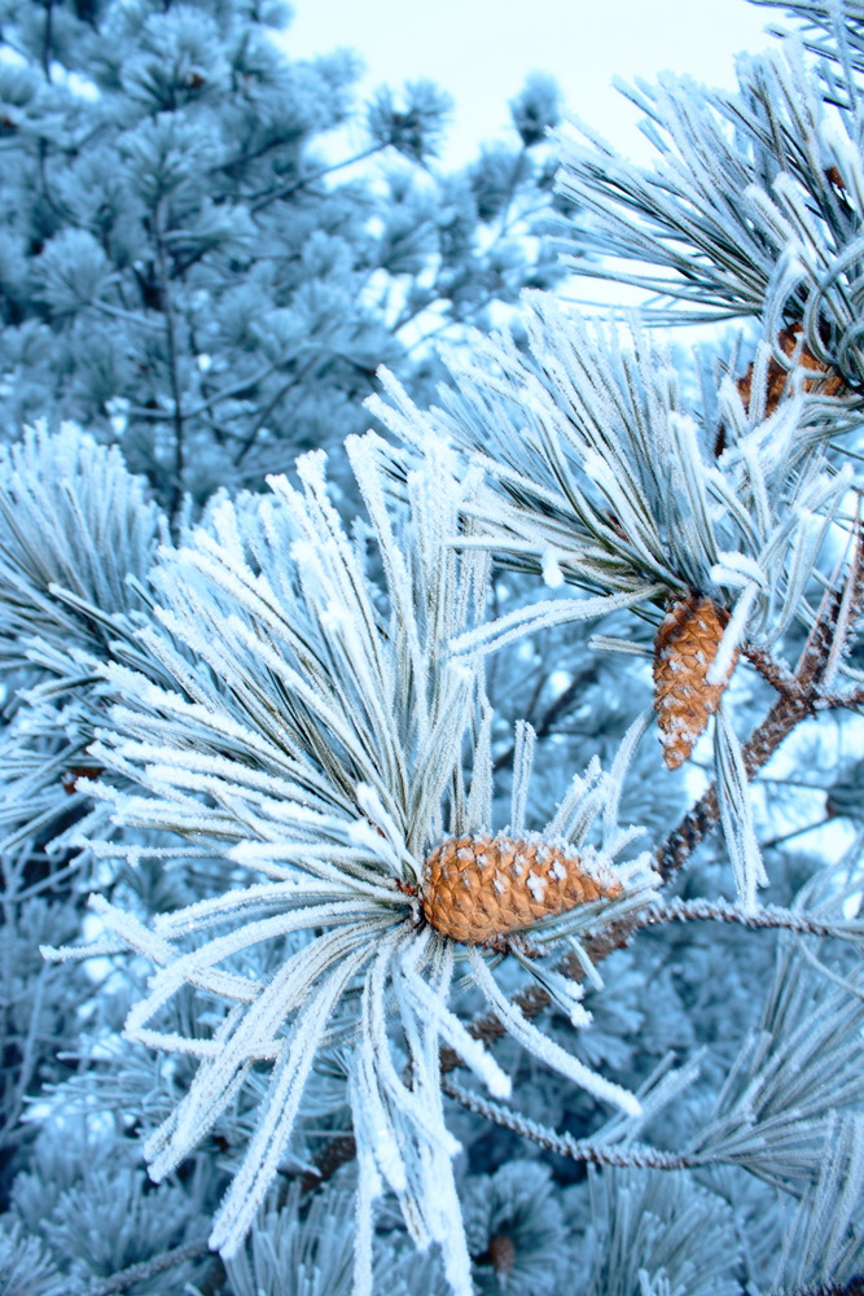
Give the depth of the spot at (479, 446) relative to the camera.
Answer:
13.0 in, roughly.
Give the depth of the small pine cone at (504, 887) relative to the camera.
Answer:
10.0 in, roughly.
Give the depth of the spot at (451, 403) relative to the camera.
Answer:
13.1 in, roughly.
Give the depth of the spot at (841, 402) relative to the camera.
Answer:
11.8 in, roughly.
